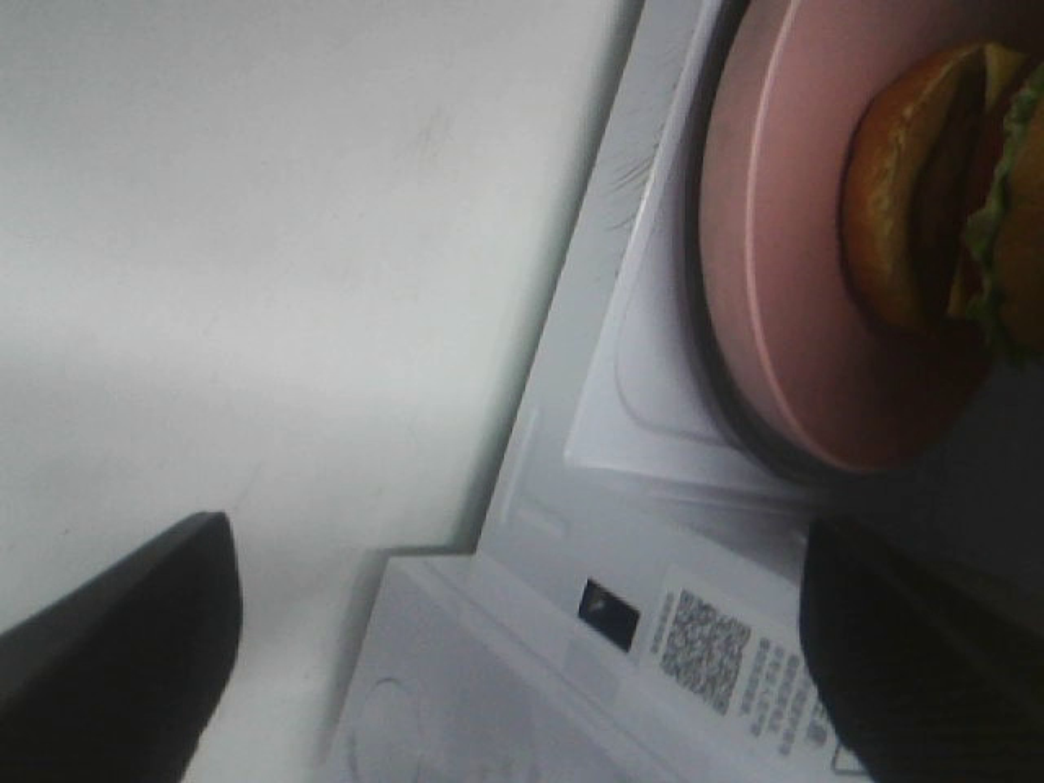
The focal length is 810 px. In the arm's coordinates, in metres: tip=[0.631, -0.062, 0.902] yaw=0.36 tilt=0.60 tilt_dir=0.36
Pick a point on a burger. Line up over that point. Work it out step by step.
Burger: at (943, 178)
Where the gripper would land: (221, 314)
Error right in the image ≈ 0.240 m
Error up in the image ≈ 0.029 m
Image right, in the arm's axes = (cos(yaw), sin(yaw)) = (cos(0.36), sin(0.36)) = (0.936, 0.352)
Image up, in the arm's axes = (-sin(yaw), cos(yaw)) = (-0.352, 0.936)
Move = error right × image right + error up × image up = 0.240 × (0.936, 0.352) + 0.029 × (-0.352, 0.936) = (0.214, 0.112) m
Target = tip + move = (0.631, -0.062) + (0.214, 0.112) = (0.845, 0.050) m
Length of the move = √(0.214² + 0.112²) = 0.242 m
Lined up to begin with (within 0.02 m)? 0.242 ≥ 0.02, so no
